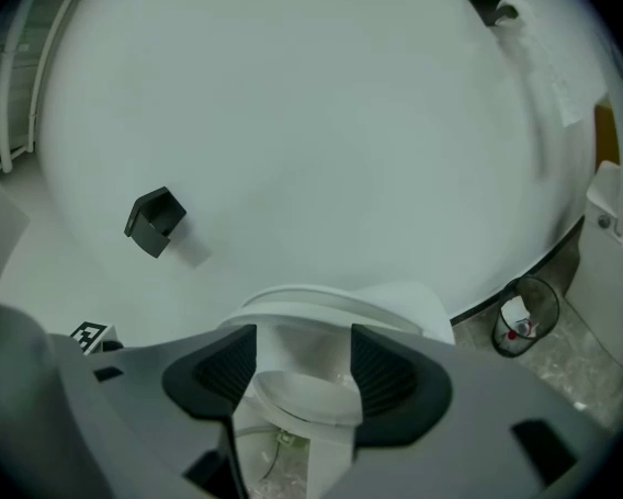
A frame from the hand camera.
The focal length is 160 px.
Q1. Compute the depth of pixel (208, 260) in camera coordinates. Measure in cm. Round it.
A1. 47

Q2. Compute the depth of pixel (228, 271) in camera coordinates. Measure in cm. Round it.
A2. 49

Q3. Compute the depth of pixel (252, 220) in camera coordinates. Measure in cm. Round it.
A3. 39

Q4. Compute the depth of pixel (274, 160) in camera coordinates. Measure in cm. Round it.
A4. 31

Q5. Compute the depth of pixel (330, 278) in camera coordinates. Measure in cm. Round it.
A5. 47

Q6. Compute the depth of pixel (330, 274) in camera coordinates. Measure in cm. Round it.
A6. 47

